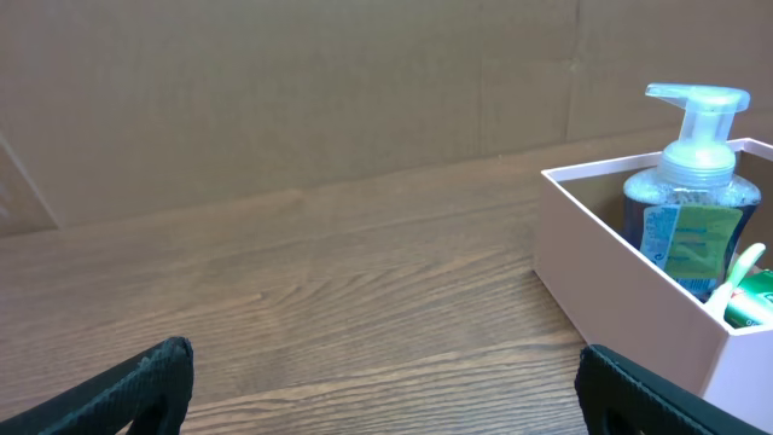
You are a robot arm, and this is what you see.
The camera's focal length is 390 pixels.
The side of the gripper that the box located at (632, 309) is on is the right.
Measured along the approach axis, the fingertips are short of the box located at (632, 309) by 11 cm.
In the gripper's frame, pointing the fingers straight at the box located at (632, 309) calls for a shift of 15 cm right and 8 cm down.
